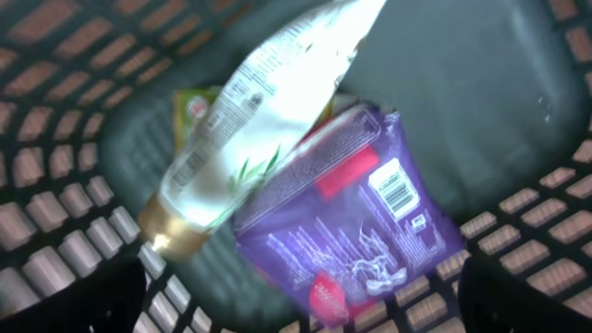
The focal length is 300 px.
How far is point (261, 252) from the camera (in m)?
0.188
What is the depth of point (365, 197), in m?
0.175
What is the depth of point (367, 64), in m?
0.241
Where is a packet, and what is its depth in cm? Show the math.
Pixel: (344, 231)
Edge pixels: (265, 273), (417, 171)
Size in the image = sqrt((417 - 265)^2 + (273 - 171)^2) = 183 px
Real size ≈ 11.6 cm
Depth = focal length * real size / size in the image = 300 * 11.6 / 183 = 19.0 cm
